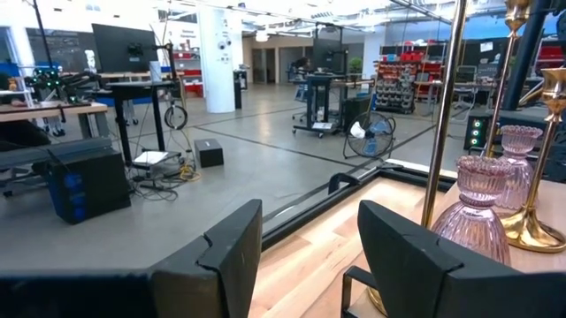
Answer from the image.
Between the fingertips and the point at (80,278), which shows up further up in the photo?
the fingertips
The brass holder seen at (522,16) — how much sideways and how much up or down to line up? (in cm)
26.9 right, 10.3 up
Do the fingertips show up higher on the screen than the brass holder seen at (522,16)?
no
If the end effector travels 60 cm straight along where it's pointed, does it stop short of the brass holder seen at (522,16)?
no
